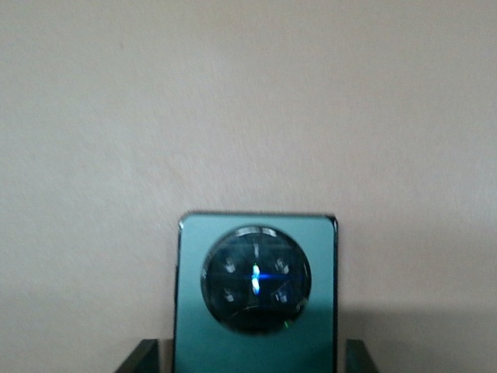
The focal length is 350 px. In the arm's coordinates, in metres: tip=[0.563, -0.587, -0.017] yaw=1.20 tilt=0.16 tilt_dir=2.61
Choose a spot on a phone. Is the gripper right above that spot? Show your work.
Phone: at (254, 358)
Spot straight below the gripper: (252, 350)
Offset right in the picture ≈ 0.002 m
Offset up in the picture ≈ 0.006 m, after correcting for the viewing angle (in raw pixels, the point is below the landing spot)
Picture right, in the arm's axes = (cos(yaw), sin(yaw)) = (cos(1.20), sin(1.20)) = (0.362, 0.932)
Picture up, in the arm's axes = (-sin(yaw), cos(yaw)) = (-0.932, 0.362)
Move = offset right × picture right + offset up × picture up = 0.002 × (0.362, 0.932) + 0.006 × (-0.932, 0.362) = (-0.005, 0.004) m
New position = tip + move = (0.563, -0.587) + (-0.005, 0.004) = (0.558, -0.583) m
Length of the move = √((-0.005)² + 0.004²) = 0.006 m
Lined up (within 0.02 m)? 0.006 < 0.02, so yes
